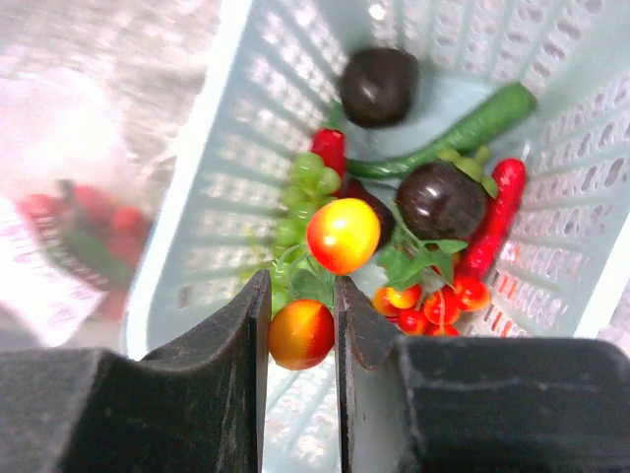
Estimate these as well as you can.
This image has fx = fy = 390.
range to point (x=219, y=320): 96 millimetres
distance camera to the fruit at (x=300, y=336): 129 millimetres
point (x=342, y=176) distance from lens: 300 millimetres
foreground pick, point (x=497, y=163) vs point (x=216, y=126): Point (x=216, y=126)
point (x=536, y=391) or point (x=200, y=33) in front: Point (x=536, y=391)
point (x=115, y=67) camera depth: 405 millimetres
point (x=342, y=176) to point (x=536, y=391) dist: 275 millimetres
